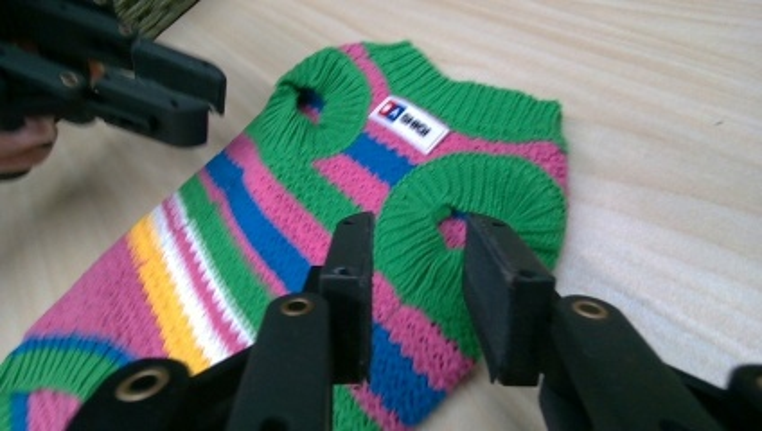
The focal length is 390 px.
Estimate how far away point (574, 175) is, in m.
0.139
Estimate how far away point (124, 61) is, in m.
0.172
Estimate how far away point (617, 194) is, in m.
0.131
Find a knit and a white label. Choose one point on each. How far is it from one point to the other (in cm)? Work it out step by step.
Knit: pixel (169, 299), depth ≈ 16.8 cm
White label: pixel (396, 114), depth ≈ 16.7 cm
Difference in the image plane ≈ 12.6 cm
Depth difference = 16.8 − 16.7 = 0.1 cm
Distance = √(difference in the image plane² + depth difference²) = √(12.6² + 0.1²) = 12.6 cm
